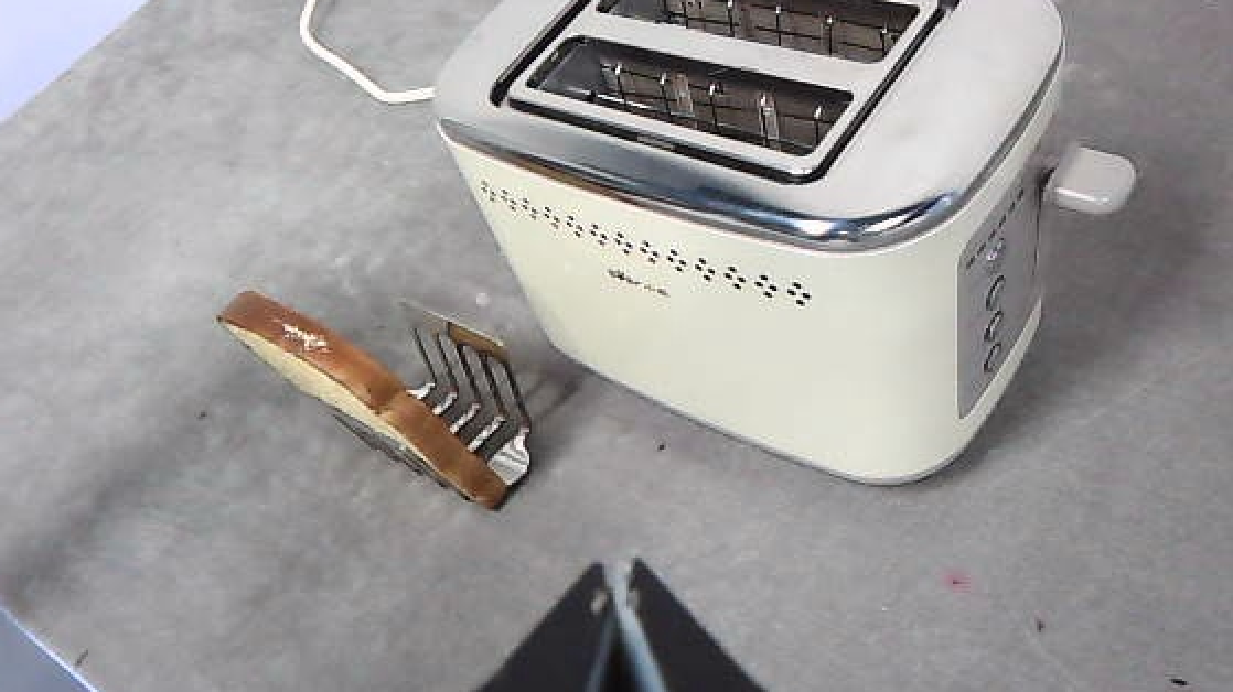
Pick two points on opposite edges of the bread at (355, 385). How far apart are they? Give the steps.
Physical size ≈ 15.2 cm
Edge pixels: (230, 304), (499, 478)
Size in pixels = √((499 − 230)² + (478 − 304)²) = 320 px
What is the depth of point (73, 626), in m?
0.555
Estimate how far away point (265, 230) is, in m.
0.722
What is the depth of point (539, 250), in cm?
45.9
